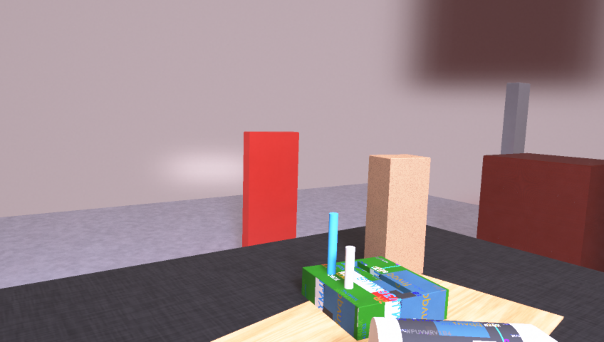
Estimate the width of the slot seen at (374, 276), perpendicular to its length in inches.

Around 0.9 in.

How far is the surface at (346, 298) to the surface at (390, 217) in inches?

Around 6.1 in.

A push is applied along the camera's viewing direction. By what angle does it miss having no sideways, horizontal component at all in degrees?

Around 83 degrees.

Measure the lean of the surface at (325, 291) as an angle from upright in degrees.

Around 0 degrees.

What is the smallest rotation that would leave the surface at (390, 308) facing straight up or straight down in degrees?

Around 90 degrees.

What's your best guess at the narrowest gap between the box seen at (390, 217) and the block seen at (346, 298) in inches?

Around 0.2 in.

